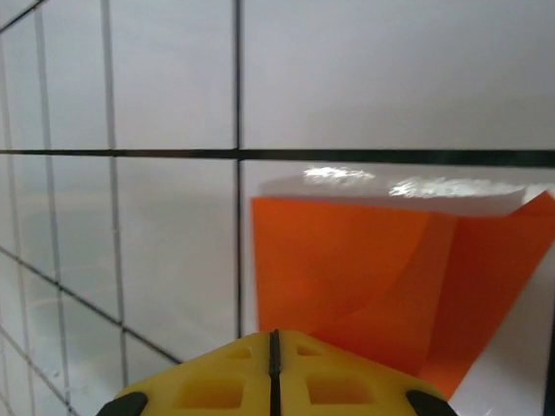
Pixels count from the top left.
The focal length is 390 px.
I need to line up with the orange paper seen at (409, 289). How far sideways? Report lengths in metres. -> 0.035 m to the right
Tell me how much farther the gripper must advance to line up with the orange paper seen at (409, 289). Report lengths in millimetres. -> 13 mm
